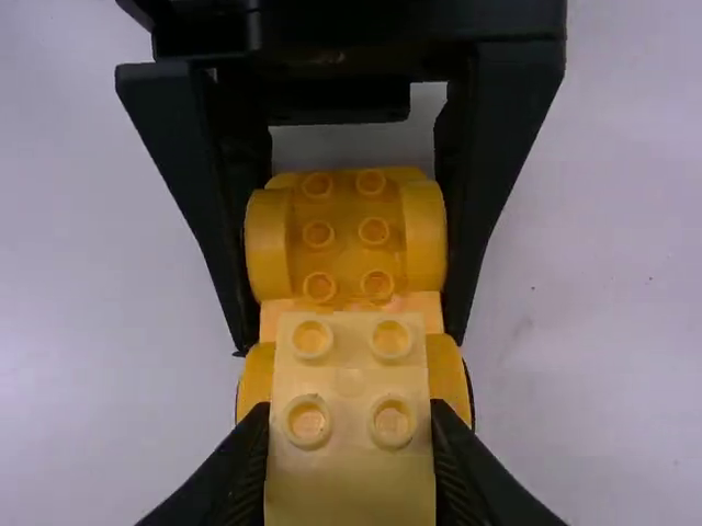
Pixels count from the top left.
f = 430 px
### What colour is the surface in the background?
The surface in the background is a pale, greyish white with a slight purple tint.

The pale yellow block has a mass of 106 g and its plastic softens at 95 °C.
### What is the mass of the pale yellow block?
The pale yellow block has a mass of 106 g.

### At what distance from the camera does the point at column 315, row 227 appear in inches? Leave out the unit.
4.8

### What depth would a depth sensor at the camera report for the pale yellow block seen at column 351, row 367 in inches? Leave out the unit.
3.5

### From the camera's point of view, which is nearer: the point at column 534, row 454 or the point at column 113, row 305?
point at column 534, row 454

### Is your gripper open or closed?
Your gripper appears to be closed on a block.

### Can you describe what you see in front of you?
A pale yellow block with round studs is between dark jaws at the bottom of the view. Beyond it are deeper yellow studded pieces with rounded sides, flanked by two black arms of a larger black object. Everything is seen against a plain, light surface with a few small specks.

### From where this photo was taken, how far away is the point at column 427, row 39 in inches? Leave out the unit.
3.4

